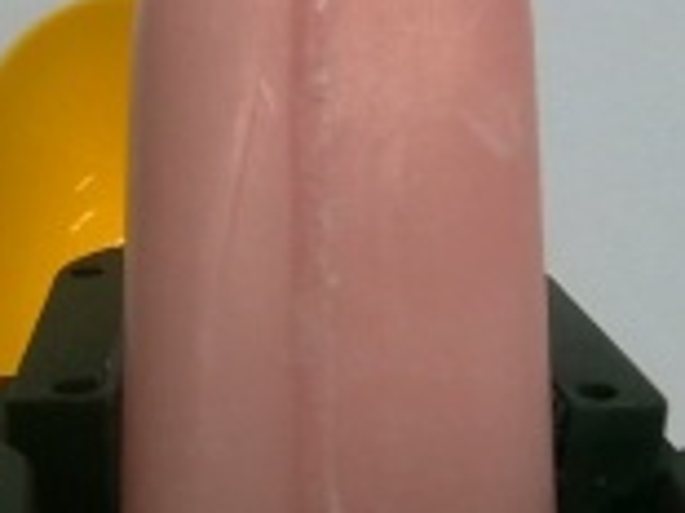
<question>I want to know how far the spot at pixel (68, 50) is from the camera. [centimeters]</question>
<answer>14.6</answer>
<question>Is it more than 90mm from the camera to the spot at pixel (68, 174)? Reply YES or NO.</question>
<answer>YES.</answer>
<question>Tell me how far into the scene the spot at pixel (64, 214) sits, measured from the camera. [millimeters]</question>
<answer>152</answer>
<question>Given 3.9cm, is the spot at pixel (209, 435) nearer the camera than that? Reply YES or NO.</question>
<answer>NO.</answer>
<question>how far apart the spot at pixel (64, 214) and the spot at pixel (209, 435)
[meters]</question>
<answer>0.094</answer>
